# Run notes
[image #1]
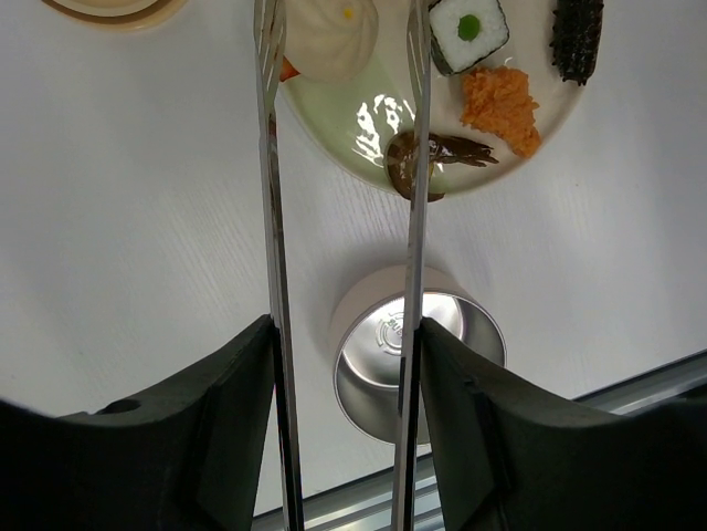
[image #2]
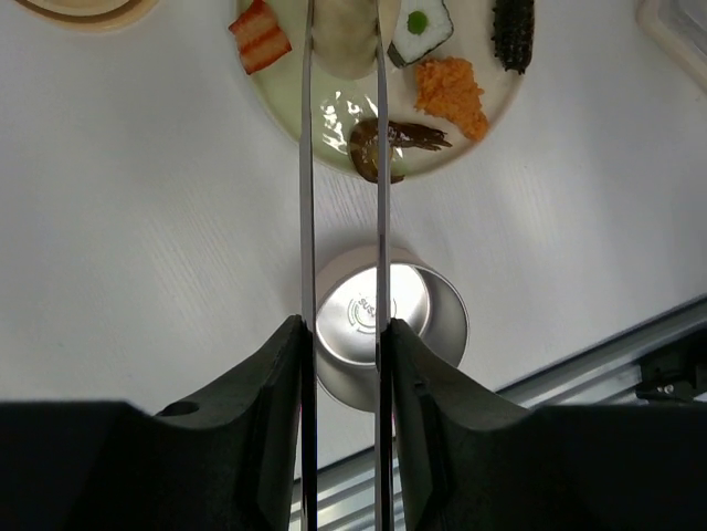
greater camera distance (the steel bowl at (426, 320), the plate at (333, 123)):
The steel bowl
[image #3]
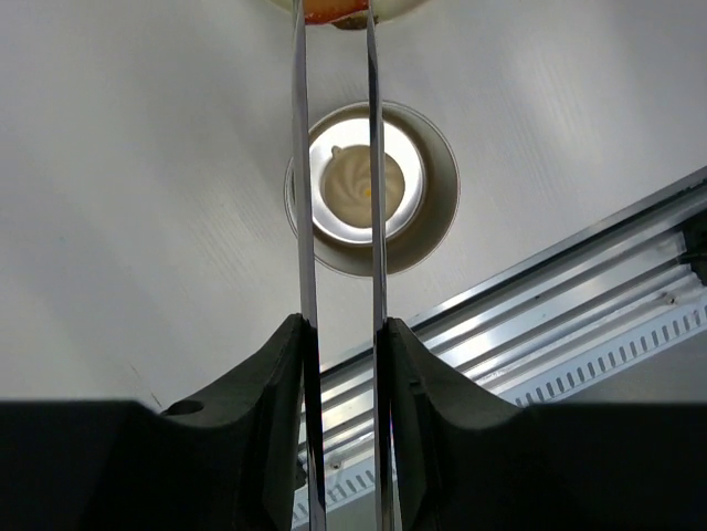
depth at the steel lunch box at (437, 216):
30.7 centimetres
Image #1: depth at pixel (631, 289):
35.5 centimetres
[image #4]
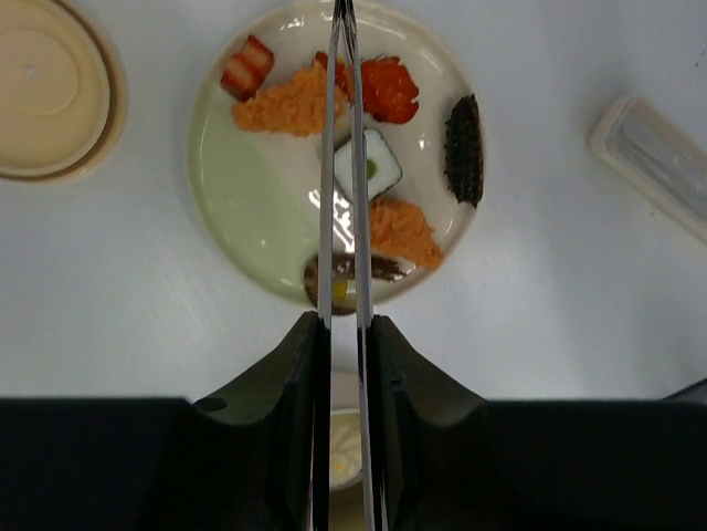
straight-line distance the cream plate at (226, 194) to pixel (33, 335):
16.6 centimetres
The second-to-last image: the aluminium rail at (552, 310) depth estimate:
39.4 centimetres
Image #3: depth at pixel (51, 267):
33.5 centimetres
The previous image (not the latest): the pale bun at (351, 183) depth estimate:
30.2 centimetres
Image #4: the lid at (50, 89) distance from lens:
25.4 centimetres
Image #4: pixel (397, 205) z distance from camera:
28.7 centimetres
